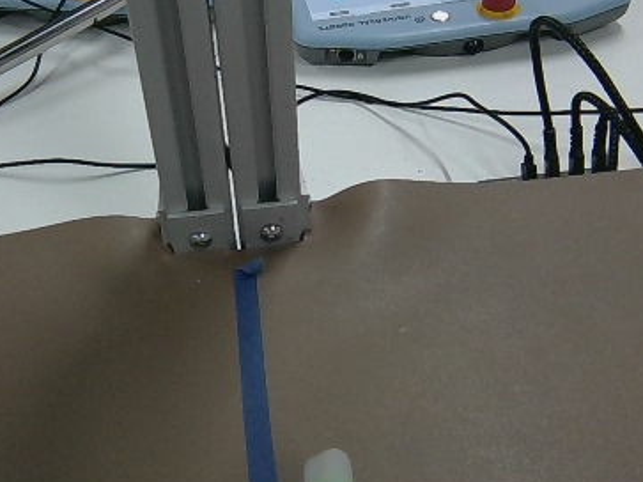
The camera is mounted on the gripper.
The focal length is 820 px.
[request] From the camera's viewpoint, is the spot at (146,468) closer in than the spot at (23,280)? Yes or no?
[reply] Yes.
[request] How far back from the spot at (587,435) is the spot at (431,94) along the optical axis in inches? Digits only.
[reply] 14.3
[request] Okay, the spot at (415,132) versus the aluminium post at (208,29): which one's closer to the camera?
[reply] aluminium post at (208,29)
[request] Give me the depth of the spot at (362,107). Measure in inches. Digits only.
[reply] 26.1
